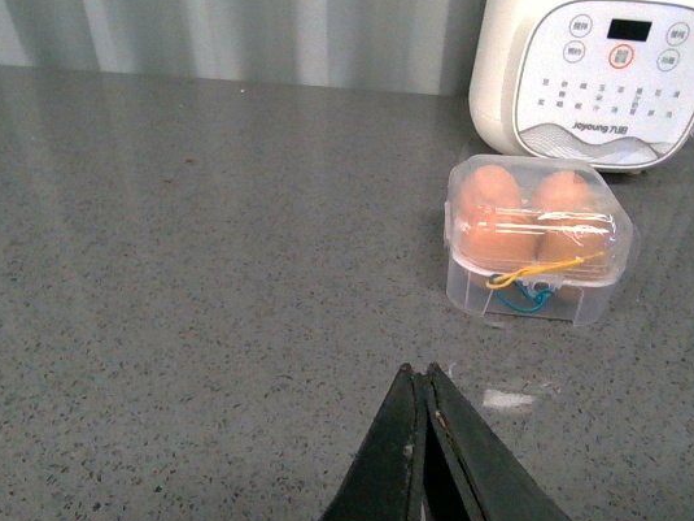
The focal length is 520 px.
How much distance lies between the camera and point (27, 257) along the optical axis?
343mm

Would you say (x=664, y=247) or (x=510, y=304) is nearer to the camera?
(x=510, y=304)

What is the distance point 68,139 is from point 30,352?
1.082 ft

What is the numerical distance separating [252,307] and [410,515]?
0.252m

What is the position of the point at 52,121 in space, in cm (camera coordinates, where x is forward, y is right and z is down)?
(57.1, -31.8, -15.0)

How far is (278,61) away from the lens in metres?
0.726

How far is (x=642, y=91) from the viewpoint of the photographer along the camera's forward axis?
420mm

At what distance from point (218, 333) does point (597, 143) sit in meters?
0.361

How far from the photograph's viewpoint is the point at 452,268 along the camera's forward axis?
1.005 ft

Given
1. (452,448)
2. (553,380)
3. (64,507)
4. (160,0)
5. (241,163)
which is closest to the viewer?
(452,448)

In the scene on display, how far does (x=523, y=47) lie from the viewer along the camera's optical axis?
16.74 inches

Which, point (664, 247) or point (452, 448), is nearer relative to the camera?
point (452, 448)

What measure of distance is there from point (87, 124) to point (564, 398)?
21.61 inches

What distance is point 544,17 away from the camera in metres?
0.407

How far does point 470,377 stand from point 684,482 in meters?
0.101

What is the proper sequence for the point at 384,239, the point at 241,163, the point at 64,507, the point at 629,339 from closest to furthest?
the point at 64,507 < the point at 629,339 < the point at 384,239 < the point at 241,163

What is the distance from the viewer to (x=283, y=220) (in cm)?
39.9

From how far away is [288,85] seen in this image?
74.1 centimetres

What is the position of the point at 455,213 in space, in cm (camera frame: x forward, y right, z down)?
(30.4, 6.4, -2.7)

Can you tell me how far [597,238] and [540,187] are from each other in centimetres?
5.2

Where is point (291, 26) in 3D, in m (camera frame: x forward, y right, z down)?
(0.694, -0.073, -0.309)

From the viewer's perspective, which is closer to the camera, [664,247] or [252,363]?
[252,363]

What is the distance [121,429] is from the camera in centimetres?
22.8
